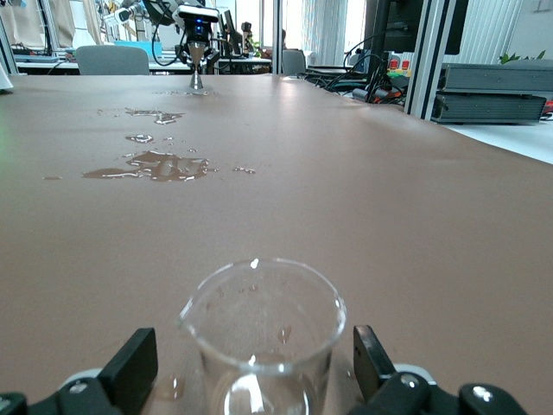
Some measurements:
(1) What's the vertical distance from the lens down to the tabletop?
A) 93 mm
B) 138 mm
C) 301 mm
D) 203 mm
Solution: B
